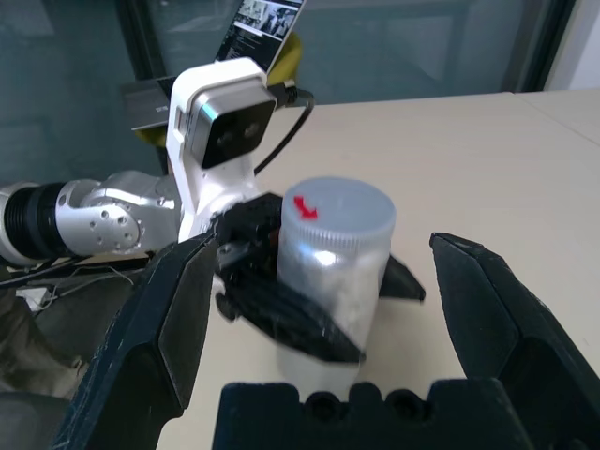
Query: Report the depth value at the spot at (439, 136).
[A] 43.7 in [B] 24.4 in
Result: [B] 24.4 in
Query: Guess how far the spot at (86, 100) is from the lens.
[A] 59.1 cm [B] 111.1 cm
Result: [B] 111.1 cm
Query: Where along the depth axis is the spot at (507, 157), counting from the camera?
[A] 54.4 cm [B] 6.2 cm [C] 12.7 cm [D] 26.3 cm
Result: [A] 54.4 cm
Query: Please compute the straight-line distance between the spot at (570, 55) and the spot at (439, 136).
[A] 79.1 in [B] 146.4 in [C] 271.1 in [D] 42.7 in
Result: [D] 42.7 in
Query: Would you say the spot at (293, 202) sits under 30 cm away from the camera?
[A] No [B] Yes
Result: [B] Yes
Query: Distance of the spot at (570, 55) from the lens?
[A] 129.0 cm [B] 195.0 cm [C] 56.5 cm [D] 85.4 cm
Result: [A] 129.0 cm
